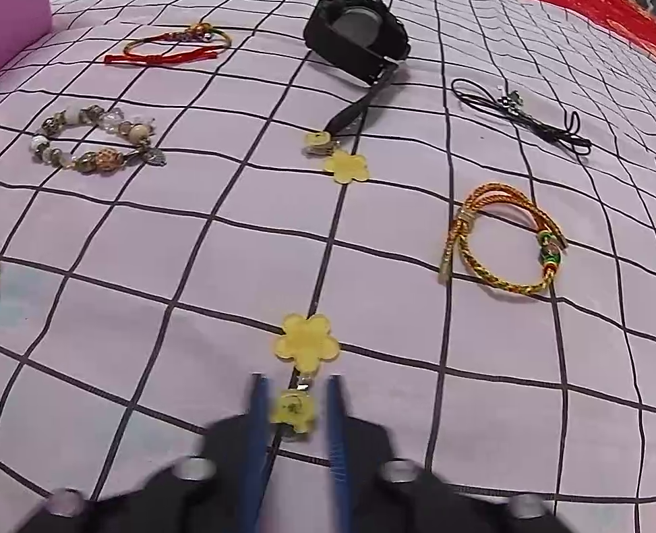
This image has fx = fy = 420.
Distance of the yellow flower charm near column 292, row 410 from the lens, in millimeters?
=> I'd say 113 millimeters.
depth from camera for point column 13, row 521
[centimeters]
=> 8.4 centimeters or so.
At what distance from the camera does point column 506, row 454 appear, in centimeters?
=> Around 11.3 centimeters.
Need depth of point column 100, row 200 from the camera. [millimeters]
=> Somewhere near 160 millimeters.
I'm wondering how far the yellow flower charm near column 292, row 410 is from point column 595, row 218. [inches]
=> Roughly 7.2 inches.
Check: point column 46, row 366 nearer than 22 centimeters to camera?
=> Yes
